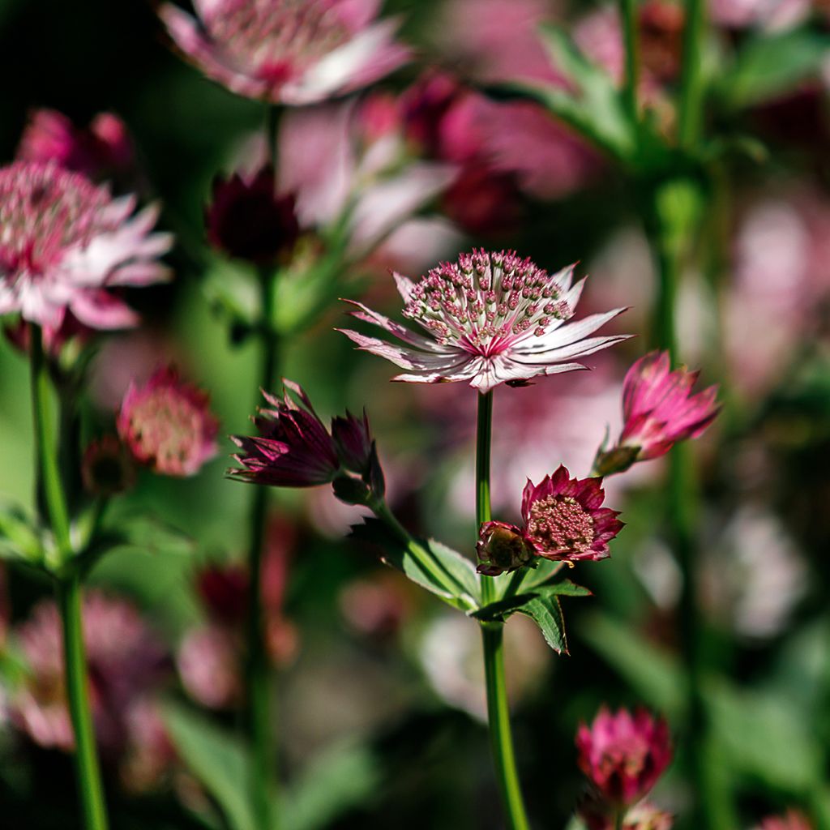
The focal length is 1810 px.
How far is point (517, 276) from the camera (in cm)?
20.1
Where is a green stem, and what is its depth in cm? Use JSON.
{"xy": [48, 450], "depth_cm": 21.8}
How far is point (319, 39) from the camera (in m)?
0.267
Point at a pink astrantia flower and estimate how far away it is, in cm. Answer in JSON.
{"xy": [488, 322], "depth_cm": 20.2}
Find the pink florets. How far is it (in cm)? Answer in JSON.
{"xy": [168, 424], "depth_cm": 22.6}
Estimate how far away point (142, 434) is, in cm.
22.2
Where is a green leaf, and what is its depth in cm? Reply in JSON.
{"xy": [411, 558], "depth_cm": 19.9}
